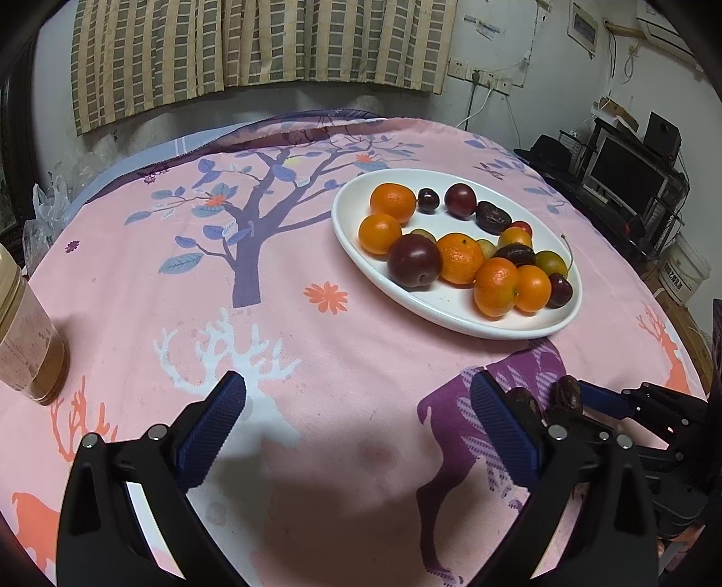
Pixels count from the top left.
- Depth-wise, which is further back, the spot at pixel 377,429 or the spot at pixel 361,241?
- That's the spot at pixel 361,241.
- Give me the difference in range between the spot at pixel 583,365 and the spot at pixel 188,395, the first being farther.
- The spot at pixel 583,365 is 3.8 centimetres farther back.
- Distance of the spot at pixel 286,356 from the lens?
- Somewhere near 16.9 centimetres.
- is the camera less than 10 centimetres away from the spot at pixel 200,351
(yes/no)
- no
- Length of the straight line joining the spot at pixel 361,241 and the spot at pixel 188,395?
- I'd say 17.2 centimetres.
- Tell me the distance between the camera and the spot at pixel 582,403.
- Approximately 14.6 centimetres.
